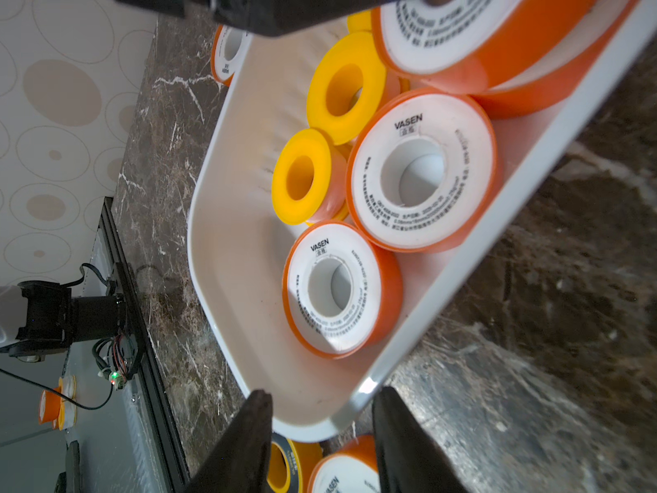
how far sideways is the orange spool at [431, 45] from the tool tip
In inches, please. 1.5 inches right
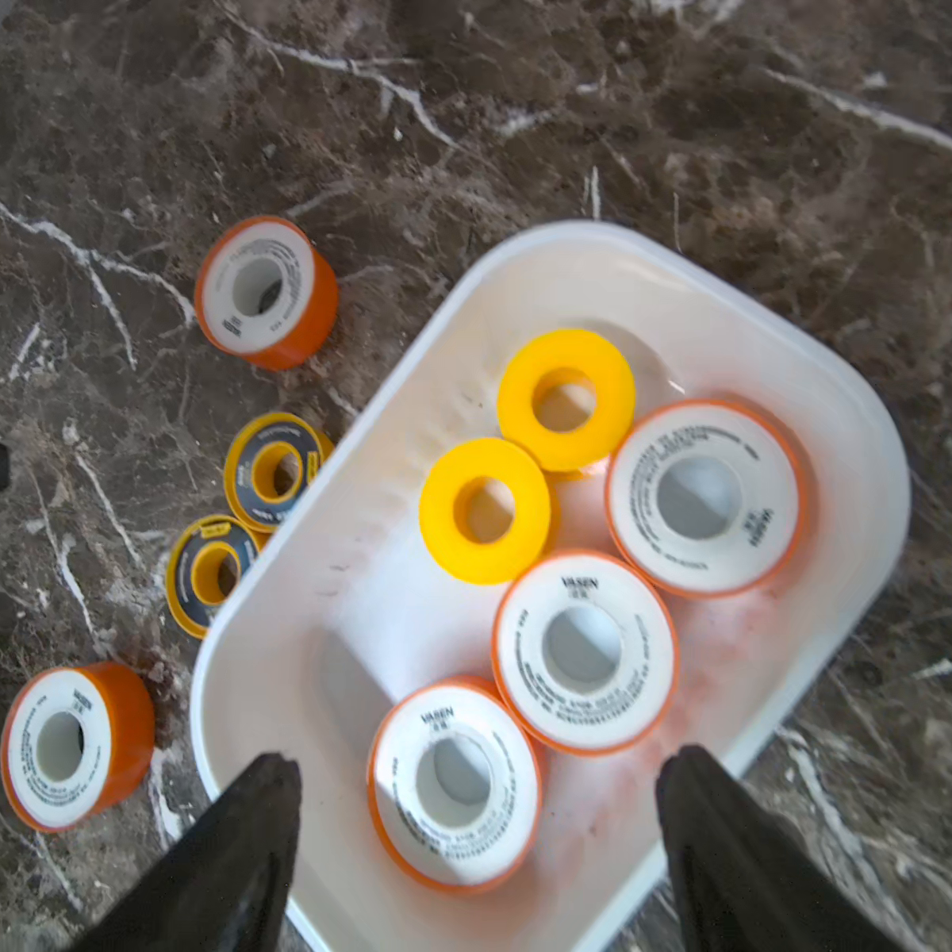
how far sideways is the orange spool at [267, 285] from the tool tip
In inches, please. 4.7 inches left
